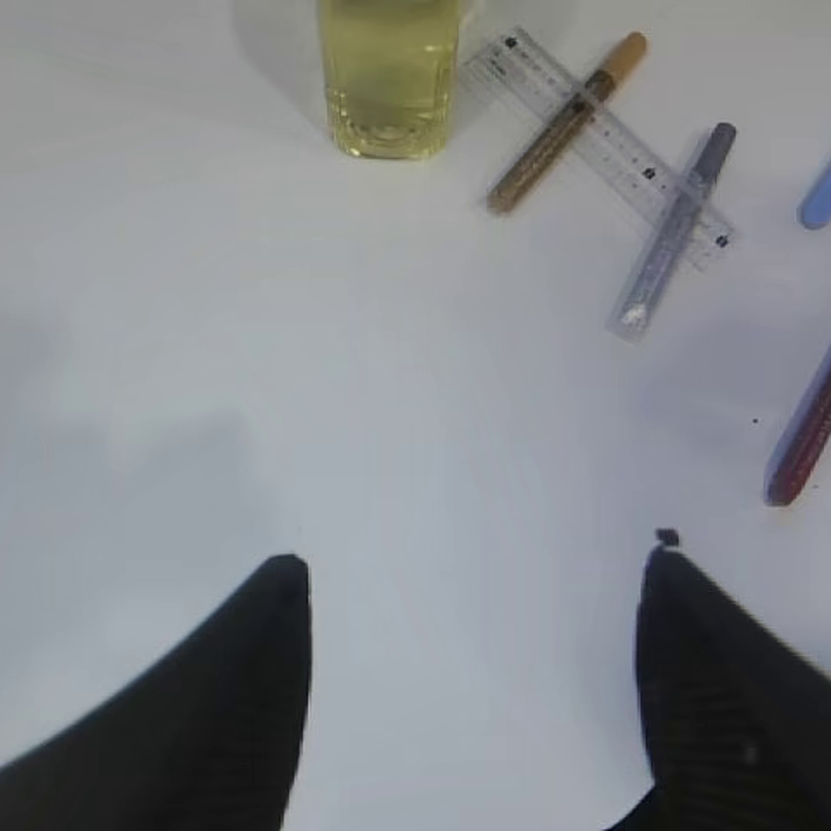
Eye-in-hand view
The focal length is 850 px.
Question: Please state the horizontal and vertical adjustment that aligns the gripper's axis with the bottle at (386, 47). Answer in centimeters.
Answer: It's 3.4 cm left and 7.7 cm up.

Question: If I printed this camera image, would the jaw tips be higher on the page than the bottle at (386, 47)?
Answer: No.

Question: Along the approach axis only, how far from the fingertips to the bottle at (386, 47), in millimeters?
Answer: Around 280 mm to go.

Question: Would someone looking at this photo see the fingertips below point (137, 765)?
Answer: No.

